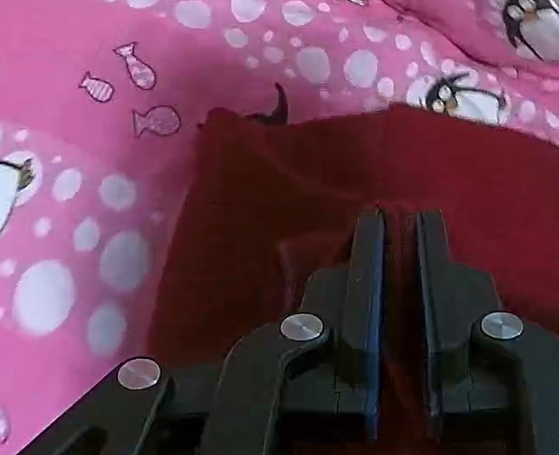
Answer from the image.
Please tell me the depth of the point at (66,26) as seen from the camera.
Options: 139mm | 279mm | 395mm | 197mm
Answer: 197mm
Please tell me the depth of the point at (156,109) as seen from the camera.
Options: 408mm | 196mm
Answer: 196mm
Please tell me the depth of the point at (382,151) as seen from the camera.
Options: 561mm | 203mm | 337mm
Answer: 203mm
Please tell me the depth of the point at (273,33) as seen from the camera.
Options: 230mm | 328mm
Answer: 230mm
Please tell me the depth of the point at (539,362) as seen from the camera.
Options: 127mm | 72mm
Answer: 72mm
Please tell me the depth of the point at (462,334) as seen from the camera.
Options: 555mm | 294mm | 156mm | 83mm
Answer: 83mm
